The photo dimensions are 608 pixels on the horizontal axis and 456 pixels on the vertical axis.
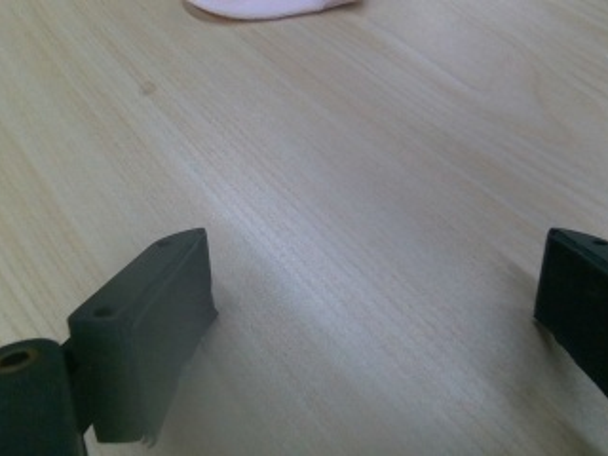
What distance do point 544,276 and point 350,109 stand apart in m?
0.078

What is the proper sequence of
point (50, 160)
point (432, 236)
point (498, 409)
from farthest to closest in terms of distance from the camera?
point (50, 160), point (432, 236), point (498, 409)

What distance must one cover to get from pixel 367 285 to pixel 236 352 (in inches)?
1.39

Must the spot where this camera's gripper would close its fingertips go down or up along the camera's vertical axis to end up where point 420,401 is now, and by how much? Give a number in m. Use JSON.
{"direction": "down", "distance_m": 0.032}

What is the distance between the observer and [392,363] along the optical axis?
9.4 centimetres

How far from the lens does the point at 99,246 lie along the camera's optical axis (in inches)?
4.58

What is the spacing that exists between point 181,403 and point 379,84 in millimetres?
111

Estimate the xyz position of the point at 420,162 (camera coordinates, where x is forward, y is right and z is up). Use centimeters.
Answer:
(12.0, 3.5, 1.9)

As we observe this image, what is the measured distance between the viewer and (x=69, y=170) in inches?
5.13

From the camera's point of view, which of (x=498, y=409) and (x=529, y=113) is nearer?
(x=498, y=409)

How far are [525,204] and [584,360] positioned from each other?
0.167 ft

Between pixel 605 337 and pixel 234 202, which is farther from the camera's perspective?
pixel 234 202

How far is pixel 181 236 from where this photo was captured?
0.087 meters

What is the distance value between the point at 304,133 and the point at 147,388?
0.287 feet

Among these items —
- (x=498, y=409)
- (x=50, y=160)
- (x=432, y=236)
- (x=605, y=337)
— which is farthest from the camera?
(x=50, y=160)

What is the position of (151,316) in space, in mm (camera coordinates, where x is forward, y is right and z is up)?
(66, -24, -14)

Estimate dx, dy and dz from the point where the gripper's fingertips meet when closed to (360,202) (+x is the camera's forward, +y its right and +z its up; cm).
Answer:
(0.4, -0.2, 1.4)

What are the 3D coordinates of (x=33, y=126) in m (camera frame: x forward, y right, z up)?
(0.140, -0.087, 0.033)

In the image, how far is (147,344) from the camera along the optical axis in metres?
0.065

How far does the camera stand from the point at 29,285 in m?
0.112

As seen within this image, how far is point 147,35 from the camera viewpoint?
159mm

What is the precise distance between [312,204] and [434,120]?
0.159ft

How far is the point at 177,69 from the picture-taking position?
14.8 centimetres

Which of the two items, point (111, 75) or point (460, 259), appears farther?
point (111, 75)

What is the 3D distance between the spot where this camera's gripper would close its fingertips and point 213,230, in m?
0.043

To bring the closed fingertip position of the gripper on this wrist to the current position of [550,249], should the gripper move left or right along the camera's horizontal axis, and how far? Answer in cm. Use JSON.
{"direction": "right", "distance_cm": 3.1}

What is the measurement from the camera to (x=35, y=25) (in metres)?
0.166
